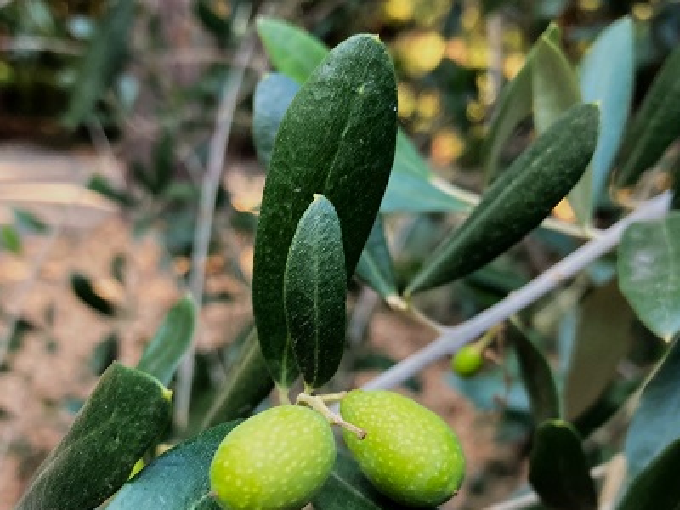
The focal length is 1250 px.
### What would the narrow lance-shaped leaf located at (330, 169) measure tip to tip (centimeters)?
5.6

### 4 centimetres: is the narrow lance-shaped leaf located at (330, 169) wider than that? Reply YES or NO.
NO

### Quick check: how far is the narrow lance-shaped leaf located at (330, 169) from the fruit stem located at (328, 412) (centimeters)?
3.9

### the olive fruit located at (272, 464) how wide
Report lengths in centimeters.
1.9

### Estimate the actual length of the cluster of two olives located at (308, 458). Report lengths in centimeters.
3.6

